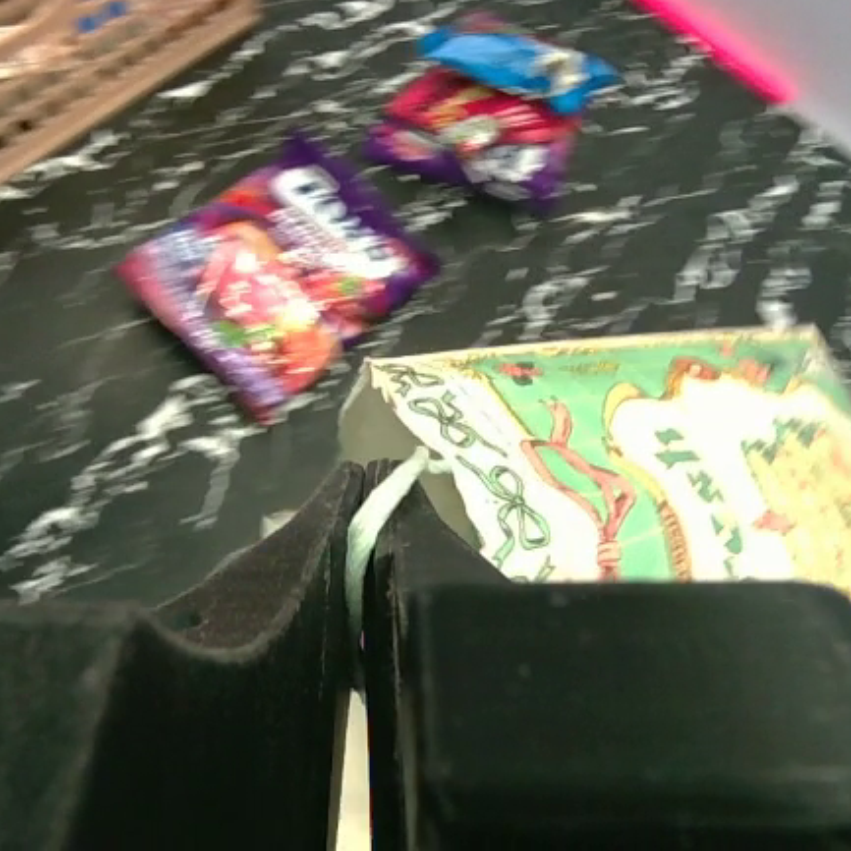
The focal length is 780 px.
the blue packet @ x=508, y=59 size along longest axis: 0.110 m
